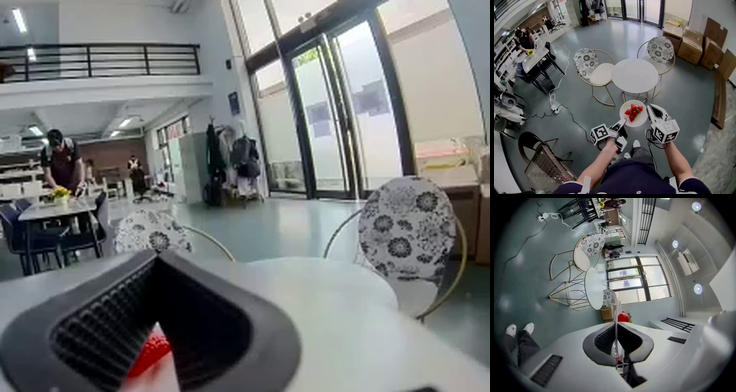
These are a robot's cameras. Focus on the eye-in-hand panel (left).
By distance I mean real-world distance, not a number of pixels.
The distance of the spot at (66, 110) from the spot at (204, 46) is about 3.32 m.
The estimated depth of the spot at (345, 140) from the camera is 3.51 m.
Checking the spot at (66, 110) against the spot at (137, 118), the farther from the camera turns out to be the spot at (137, 118).
When the spot at (297, 43) and the spot at (340, 294) are compared by distance to the camera, the closer is the spot at (340, 294).
Between the spot at (134, 46) and the spot at (204, 46), the lens is nearest to the spot at (134, 46).
